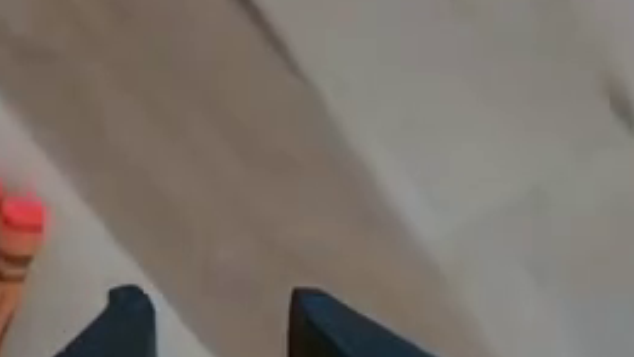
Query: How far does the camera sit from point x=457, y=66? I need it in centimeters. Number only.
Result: 13.0
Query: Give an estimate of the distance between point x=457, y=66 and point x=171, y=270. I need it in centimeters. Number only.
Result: 6.0
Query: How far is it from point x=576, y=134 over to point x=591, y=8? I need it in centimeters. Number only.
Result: 2.0
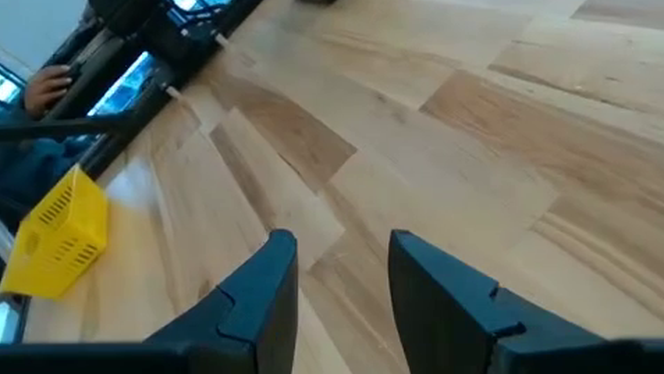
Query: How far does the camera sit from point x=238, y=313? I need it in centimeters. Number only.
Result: 6.5
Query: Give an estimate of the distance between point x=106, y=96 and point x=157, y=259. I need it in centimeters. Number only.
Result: 73.9
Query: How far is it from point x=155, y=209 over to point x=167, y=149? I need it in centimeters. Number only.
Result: 11.0
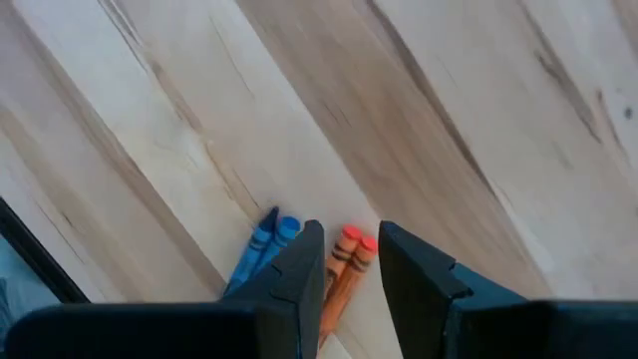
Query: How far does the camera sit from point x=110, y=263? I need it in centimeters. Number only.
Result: 18.3
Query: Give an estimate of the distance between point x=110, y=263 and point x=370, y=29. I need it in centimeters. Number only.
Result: 18.5
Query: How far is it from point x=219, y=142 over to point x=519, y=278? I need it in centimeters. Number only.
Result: 13.9
